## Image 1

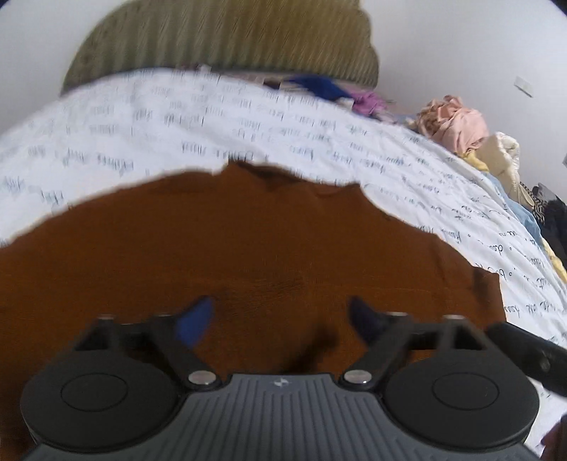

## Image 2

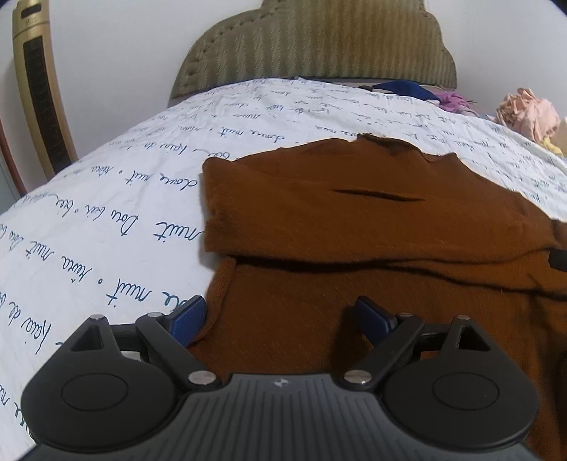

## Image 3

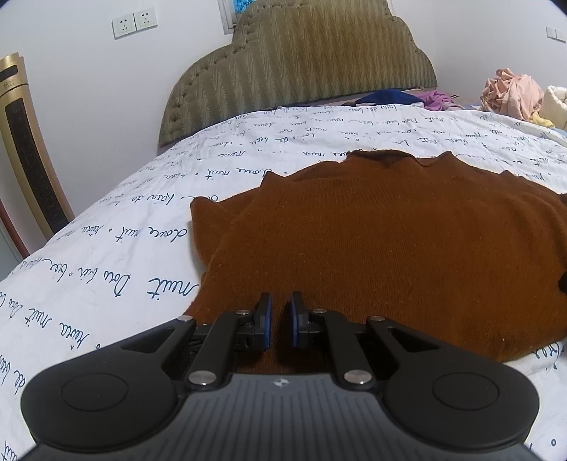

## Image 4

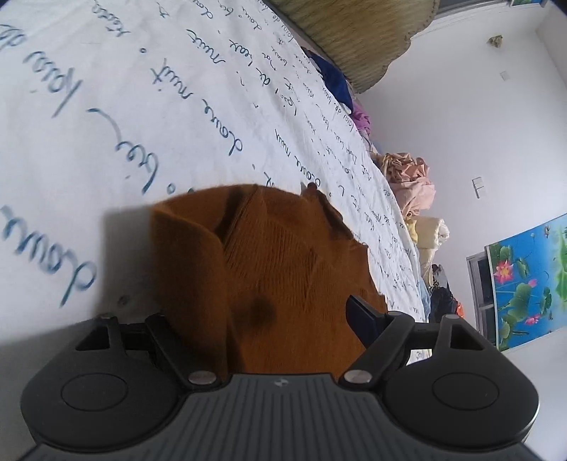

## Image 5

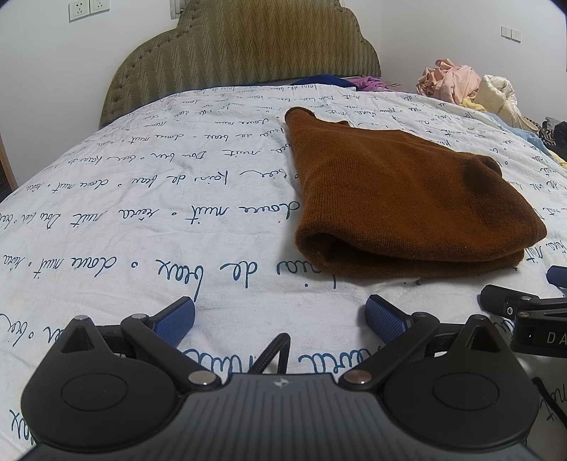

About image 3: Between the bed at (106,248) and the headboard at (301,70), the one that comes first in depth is the bed.
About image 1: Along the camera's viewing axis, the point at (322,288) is seven inches out.
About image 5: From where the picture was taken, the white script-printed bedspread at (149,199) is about nine inches away.
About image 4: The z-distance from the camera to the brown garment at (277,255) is seven inches.
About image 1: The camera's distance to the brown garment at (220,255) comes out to seven inches.
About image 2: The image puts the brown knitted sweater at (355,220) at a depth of eight inches.
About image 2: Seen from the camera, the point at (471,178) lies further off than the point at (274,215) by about four inches.
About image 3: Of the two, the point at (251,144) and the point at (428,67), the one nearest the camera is the point at (251,144).
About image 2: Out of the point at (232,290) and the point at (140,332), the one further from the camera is the point at (232,290).
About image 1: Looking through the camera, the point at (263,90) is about twenty inches away.
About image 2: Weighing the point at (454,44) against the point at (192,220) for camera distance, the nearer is the point at (192,220).
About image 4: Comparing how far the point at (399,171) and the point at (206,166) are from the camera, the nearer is the point at (206,166).
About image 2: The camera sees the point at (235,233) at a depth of seven inches.
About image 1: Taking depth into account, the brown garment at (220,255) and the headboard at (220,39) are forty-one inches apart.
